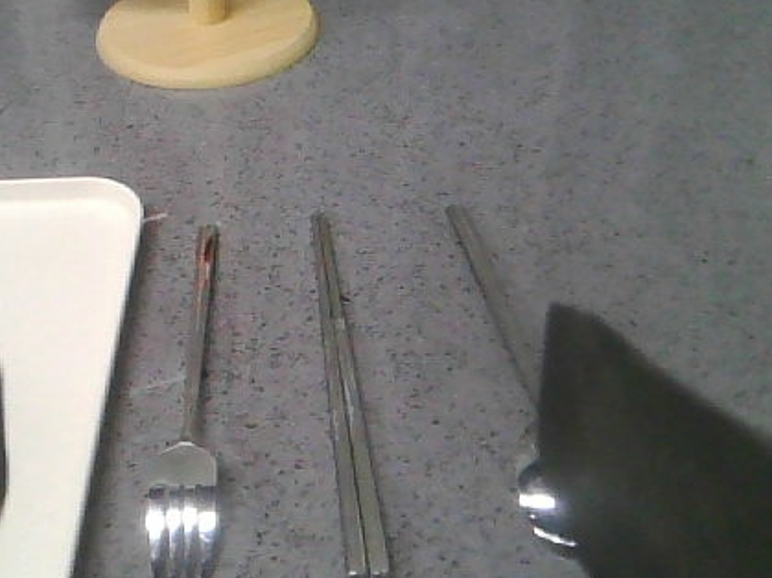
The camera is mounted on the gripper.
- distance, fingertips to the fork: 23 centimeters
